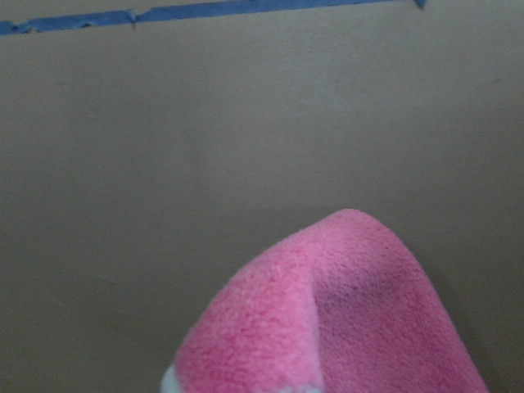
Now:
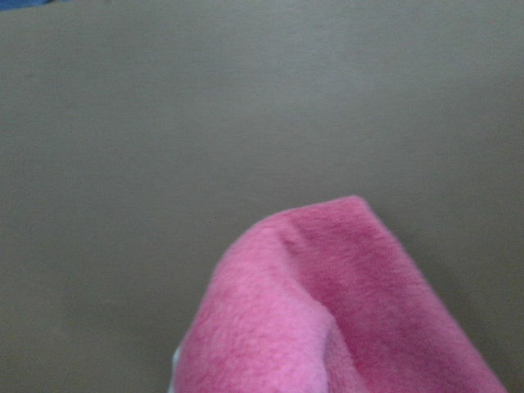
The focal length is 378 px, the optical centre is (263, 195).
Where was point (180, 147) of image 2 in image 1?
[181, 149]
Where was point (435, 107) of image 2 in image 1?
[402, 129]
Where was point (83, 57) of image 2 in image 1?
[107, 71]
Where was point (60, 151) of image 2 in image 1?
[79, 146]
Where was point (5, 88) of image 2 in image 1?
[39, 92]
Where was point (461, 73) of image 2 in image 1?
[425, 102]
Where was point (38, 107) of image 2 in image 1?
[65, 109]
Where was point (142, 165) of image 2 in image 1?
[147, 162]
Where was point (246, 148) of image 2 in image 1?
[238, 154]
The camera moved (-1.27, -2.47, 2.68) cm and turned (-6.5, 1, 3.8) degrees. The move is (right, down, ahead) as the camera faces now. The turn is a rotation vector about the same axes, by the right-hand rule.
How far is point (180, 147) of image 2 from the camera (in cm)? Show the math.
Match in image 1: (181, 149)
Lens distortion: small
With the camera's turn undone = (181, 149) rotated by (6.5, -1, -3.8) degrees = (168, 110)
Shift in y = 110 − 147 = -37 px
Pixels from centre = 110 − 195 = -85 px
Depth = (focal length × move down − pixels from centre × move ahead) ÷ shift = (378 × (-2.47) − (-85) × 2.68) ÷ (-37) = (-933.66 − (-227.8)) ÷ (-37) = -705.86 ÷ (-37) = 19.1 cm
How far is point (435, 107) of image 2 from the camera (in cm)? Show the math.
Match in image 1: (402, 129)
Lens distortion: small
With the camera's turn undone = (402, 129) rotated by (6.5, -1, -3.8) degrees = (392, 75)
Shift in x = 392 − 435 = -43 px
Pixels from centre = 392 − 263 = 129 px
Depth = (focal length × move right − pixels from centre × move ahead) ÷ shift = (378 × (-1.27) − 129 × 2.68) ÷ (-43) = (-480.06 − 345.72) ÷ (-43) = -825.78 ÷ (-43) = 19.2 cm
